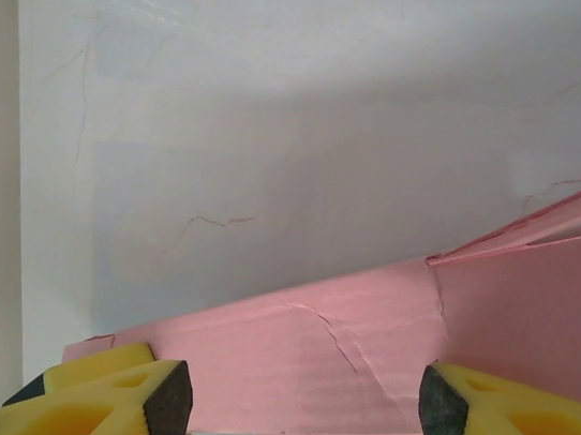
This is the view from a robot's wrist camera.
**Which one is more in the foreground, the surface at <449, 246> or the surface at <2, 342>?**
The surface at <449, 246>.

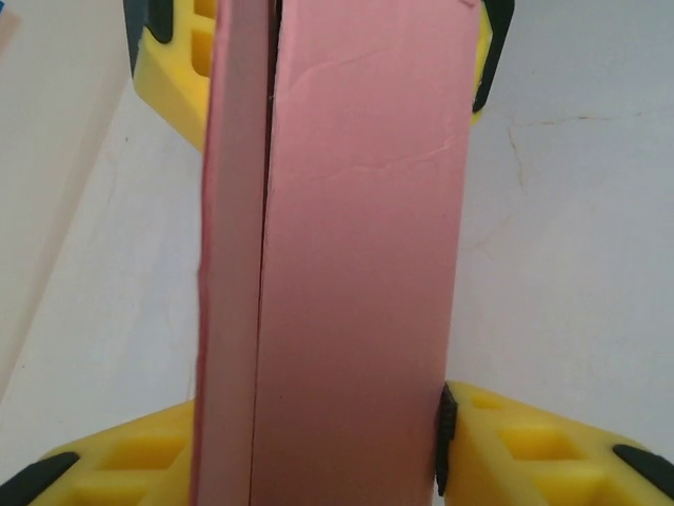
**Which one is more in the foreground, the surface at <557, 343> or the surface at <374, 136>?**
The surface at <374, 136>.

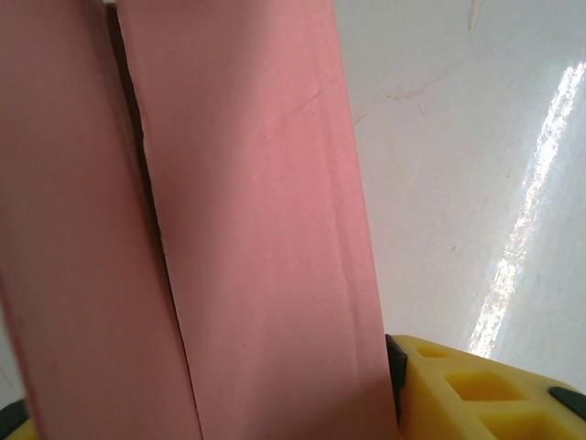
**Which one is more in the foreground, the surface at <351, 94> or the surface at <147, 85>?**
The surface at <147, 85>.

